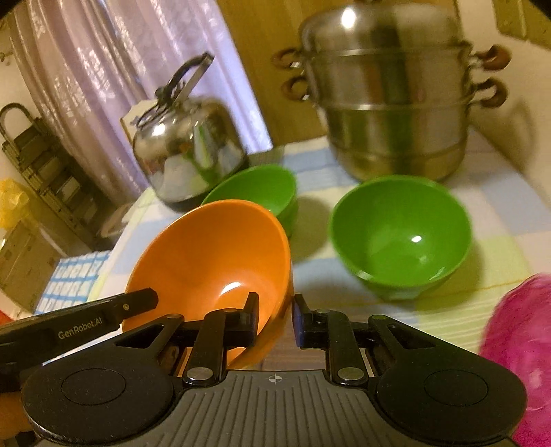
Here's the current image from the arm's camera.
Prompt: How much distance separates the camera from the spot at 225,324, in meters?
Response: 0.086 meters

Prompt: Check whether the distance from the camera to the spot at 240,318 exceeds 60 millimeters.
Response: yes

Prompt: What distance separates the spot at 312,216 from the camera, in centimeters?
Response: 38.6 centimeters

